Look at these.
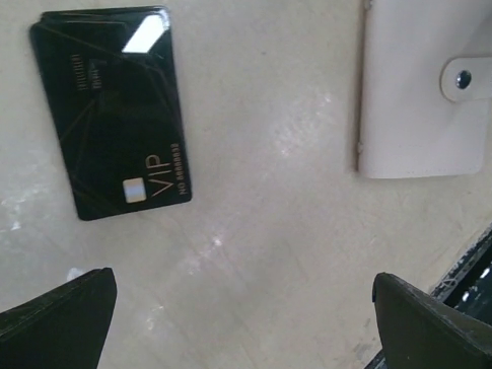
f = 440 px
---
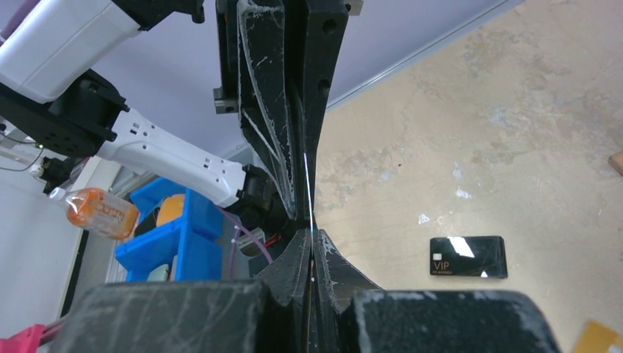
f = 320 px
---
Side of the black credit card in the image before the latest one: left.
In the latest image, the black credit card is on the right.
